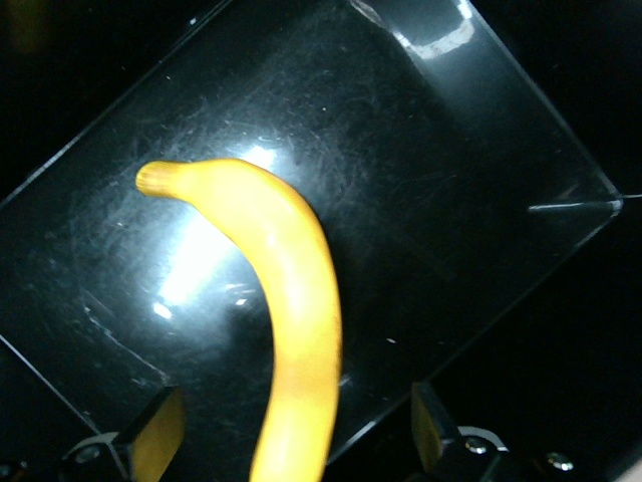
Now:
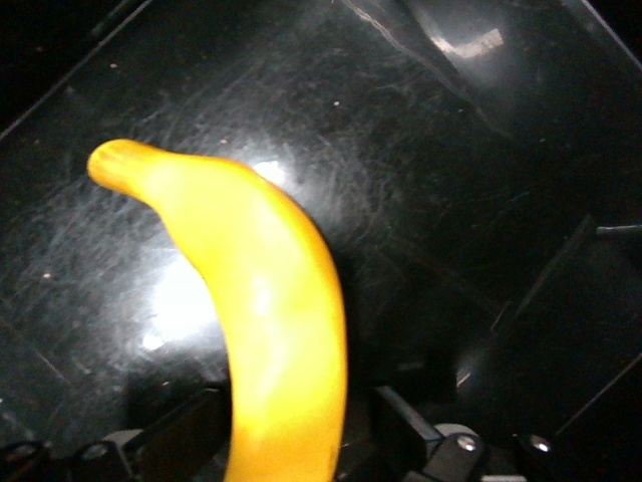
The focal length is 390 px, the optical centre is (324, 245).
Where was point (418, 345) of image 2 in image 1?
[376, 279]
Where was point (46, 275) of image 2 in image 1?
[119, 224]
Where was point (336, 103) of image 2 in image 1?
[324, 109]
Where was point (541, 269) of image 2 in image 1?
[462, 229]
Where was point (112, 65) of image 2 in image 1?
[167, 77]
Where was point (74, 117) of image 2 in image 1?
[140, 113]
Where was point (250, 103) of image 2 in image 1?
[264, 107]
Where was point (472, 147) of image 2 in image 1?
[418, 142]
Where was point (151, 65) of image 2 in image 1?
[195, 78]
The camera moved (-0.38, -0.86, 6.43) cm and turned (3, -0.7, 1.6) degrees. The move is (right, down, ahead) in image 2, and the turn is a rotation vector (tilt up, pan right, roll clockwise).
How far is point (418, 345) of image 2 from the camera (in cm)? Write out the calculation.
Same point in image 1: (376, 279)
Lens distortion: small
With the camera's turn undone = (376, 279) rotated by (-3, 0.7, -1.6) degrees = (382, 298)
Disparity in y = 298 - 345 = -47 px
Pixels from centre = 298 - 245 = 53 px
Depth = (focal length * move down - pixels from centre * move ahead) / disparity = (390 * (-0.86) - 53 * 6.43) / (-47) = (-335.4 - 340.79) / (-47) = -676.19 / (-47) = 14.4 cm
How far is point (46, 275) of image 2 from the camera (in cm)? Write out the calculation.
Same point in image 1: (119, 224)
Lens distortion: small
With the camera's turn undone = (119, 224) rotated by (-3, 0.7, -1.6) degrees = (125, 250)
Disparity in x = 125 - 46 = 79 px
Pixels from centre = 125 - 324 = -199 px
Depth = (focal length * move right - pixels from centre * move ahead) / disparity = (390 * (-0.38) - (-199) * 6.43) / 79 = (-148.2 - (-1279.57)) / 79 = 1131.37 / 79 = 14.3 cm
